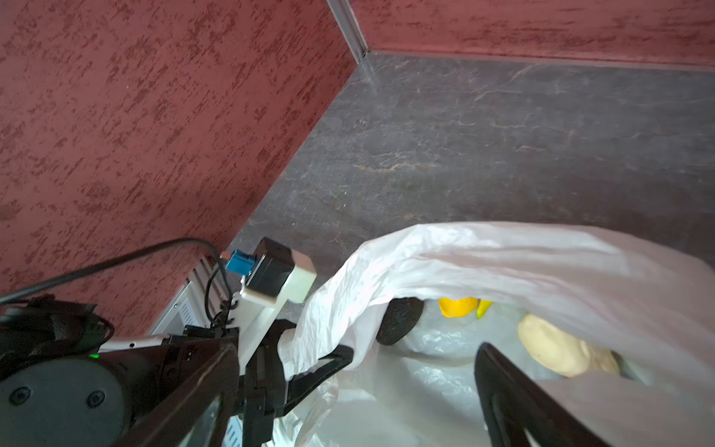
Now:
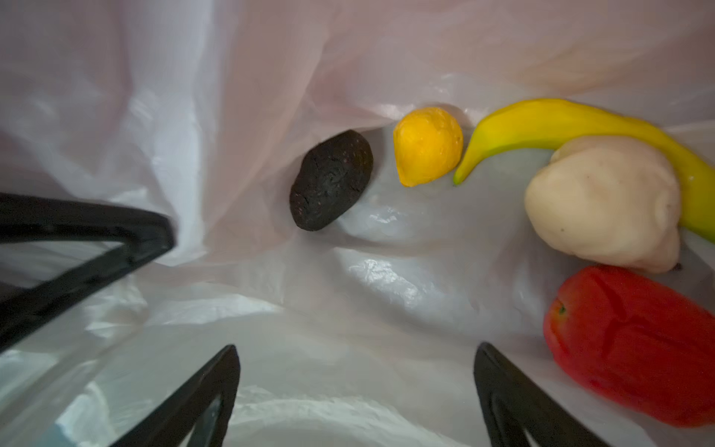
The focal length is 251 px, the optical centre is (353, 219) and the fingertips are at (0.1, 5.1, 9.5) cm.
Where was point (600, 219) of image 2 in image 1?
[554, 351]
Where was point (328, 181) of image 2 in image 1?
[399, 315]
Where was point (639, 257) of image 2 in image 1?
[580, 372]
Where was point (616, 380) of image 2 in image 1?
out of view
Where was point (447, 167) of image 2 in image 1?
[471, 309]
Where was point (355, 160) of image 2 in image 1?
[414, 304]
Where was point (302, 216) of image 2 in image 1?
[382, 336]
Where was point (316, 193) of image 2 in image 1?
[391, 322]
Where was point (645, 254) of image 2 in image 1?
[582, 371]
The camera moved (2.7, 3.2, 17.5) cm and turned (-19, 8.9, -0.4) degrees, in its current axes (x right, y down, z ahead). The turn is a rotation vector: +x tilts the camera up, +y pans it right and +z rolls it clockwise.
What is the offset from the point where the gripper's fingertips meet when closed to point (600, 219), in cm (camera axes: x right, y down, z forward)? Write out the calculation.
In image 1: (554, 351)
Lens distortion: small
Corrected for the turn = (554, 351) rotated by (19, -8.9, 0.4) degrees = (481, 251)
Disparity in x = 481 - 600 = -119 px
Pixels from centre = 481 - 353 = 128 px
Depth = (focal length × move right - pixels from centre × move ahead) / disparity = (251 × 2.7 - 128 × 17.5) / (-119) = (677.7 - 2240) / (-119) = -1562.3 / (-119) = 13.1 cm
Right of the camera = (x - centre x) × depth / focal length = (600 - 353) × 13.1 / 251 = 12.9 cm
Down from the camera = (y - centre y) × depth / focal length = (219 - 219) × 13.1 / 251 = 0.0 cm
Offset = (right, down, depth) - fingertips = (12.9, 0.0, 13.1) - (0.1, 5.1, 9.5) = (12.8, -5.1, 3.6) cm
Would the fingertips close on that exact spot? no
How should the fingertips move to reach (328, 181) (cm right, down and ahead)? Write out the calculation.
In image 1: (399, 315)
Lens distortion: small, but non-square pixels can throw off triangulation
Depth by eye ≈ 20.4 cm
Right of the camera ≈ -2.0 cm
Down from the camera ≈ -2.9 cm
Offset = (right, down, depth) - fingertips = (-2.0, -2.9, 20.4) - (0.1, 5.1, 9.5) = (-2.1, -8.0, 10.9) cm
Would the fingertips close on that exact spot? no
